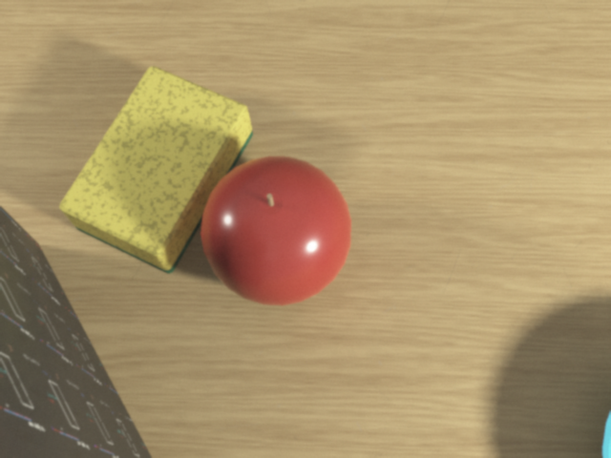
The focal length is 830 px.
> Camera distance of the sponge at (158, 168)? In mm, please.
478
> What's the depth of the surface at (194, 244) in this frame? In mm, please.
498
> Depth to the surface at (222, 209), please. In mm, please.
430
